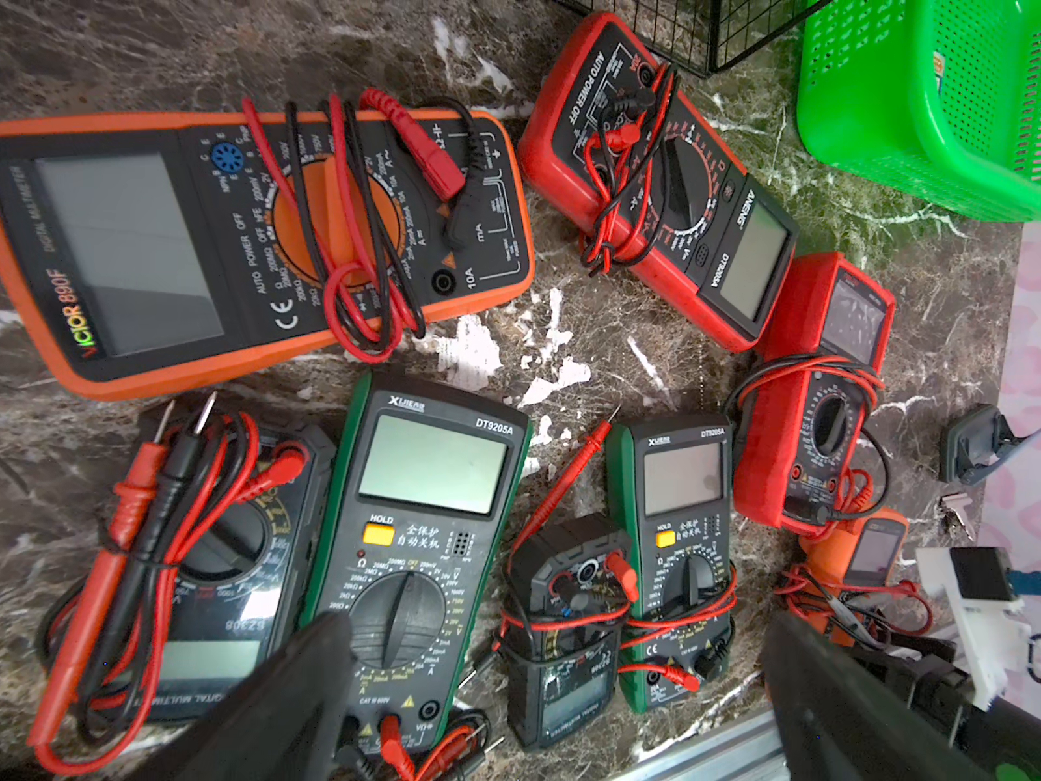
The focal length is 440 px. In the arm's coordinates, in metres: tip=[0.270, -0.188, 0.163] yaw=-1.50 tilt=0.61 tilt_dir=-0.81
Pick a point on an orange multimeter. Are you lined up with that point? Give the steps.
Orange multimeter: pixel (145, 237)
Going straight down, the gripper lands at: (430, 482)
Error right in the picture ≈ -0.091 m
Error up in the picture ≈ 0.093 m
Picture right, in the arm's axes = (cos(yaw), sin(yaw)) = (cos(-1.50), sin(-1.50)) = (0.071, -0.997)
Picture up, in the arm's axes = (-sin(yaw), cos(yaw)) = (0.997, 0.071)
Move = error right × picture right + error up × picture up = -0.091 × (0.071, -0.997) + 0.093 × (0.997, 0.071) = (0.086, 0.097) m
Target = tip + move = (0.270, -0.188) + (0.086, 0.097) = (0.356, -0.091) m
Length of the move = √(0.086² + 0.097²) = 0.130 m
Lined up (within 0.02 m)? 0.130 ≥ 0.02, so no
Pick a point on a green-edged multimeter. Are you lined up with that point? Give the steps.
Green-edged multimeter: pixel (431, 451)
Going straight down, the gripper lands at: (430, 482)
Error right in the picture ≈ 0.000 m
Error up in the picture ≈ 0.014 m
Picture right, in the arm's axes = (cos(yaw), sin(yaw)) = (cos(-1.50), sin(-1.50)) = (0.071, -0.997)
Picture up, in the arm's axes = (-sin(yaw), cos(yaw)) = (0.997, 0.071)
Move = error right × picture right + error up × picture up = 0.000 × (0.071, -0.997) + 0.014 × (0.997, 0.071) = (0.014, 0.001) m
Target = tip + move = (0.270, -0.188) + (0.014, 0.001) = (0.284, -0.187) m
Length of the move = √(0.014² + 0.001²) = 0.014 m
Lined up (within 0.02 m)? 0.014 < 0.02, so yes
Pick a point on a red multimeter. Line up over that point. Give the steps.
Red multimeter: pixel (713, 267)
Going straight down, the gripper lands at: (430, 482)
Error right in the picture ≈ 0.160 m
Error up in the picture ≈ 0.102 m
Picture right, in the arm's axes = (cos(yaw), sin(yaw)) = (cos(-1.50), sin(-1.50)) = (0.071, -0.997)
Picture up, in the arm's axes = (-sin(yaw), cos(yaw)) = (0.997, 0.071)
Move = error right × picture right + error up × picture up = 0.160 × (0.071, -0.997) + 0.102 × (0.997, 0.071) = (0.113, -0.152) m
Target = tip + move = (0.270, -0.188) + (0.113, -0.152) = (0.383, -0.340) m
Length of the move = √(0.113² + (-0.152)²) = 0.189 m
Already lined up (within 0.02 m)? 0.189 ≥ 0.02, so no
